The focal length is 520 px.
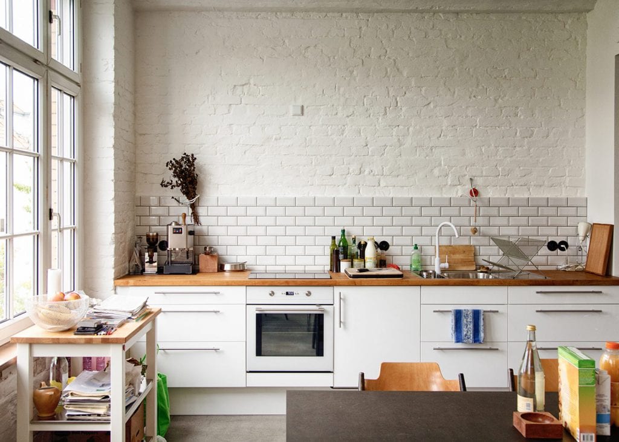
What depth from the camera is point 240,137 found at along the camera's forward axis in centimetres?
454

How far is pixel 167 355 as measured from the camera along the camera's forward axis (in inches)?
153

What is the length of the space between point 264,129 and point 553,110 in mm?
2580

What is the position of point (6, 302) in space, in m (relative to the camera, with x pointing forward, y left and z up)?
(2.80, 1.64, -0.44)

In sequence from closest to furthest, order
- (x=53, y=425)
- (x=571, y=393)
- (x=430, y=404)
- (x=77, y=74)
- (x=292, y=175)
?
1. (x=571, y=393)
2. (x=430, y=404)
3. (x=53, y=425)
4. (x=77, y=74)
5. (x=292, y=175)

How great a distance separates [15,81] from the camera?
288cm

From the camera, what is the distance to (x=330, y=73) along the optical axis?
4.55m

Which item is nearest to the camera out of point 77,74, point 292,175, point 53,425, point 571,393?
point 571,393

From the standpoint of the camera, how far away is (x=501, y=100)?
459 cm

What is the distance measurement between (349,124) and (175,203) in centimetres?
169

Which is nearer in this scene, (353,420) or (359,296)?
(353,420)

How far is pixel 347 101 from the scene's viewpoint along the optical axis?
4.56m

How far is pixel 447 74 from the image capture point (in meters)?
4.57

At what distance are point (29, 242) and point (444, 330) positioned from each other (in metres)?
2.91

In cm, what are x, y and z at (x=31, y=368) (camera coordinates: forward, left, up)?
(249, 135, -71)

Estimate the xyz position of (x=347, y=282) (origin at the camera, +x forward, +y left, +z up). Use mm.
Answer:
(3928, -288, -470)

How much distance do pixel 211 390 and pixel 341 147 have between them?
90.8 inches

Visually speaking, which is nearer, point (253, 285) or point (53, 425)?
point (53, 425)

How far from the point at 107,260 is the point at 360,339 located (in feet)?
6.60

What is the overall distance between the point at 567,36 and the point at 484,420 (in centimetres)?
403

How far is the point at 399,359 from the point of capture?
12.9 ft

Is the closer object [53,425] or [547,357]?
[53,425]

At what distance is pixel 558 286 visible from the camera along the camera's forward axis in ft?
13.0
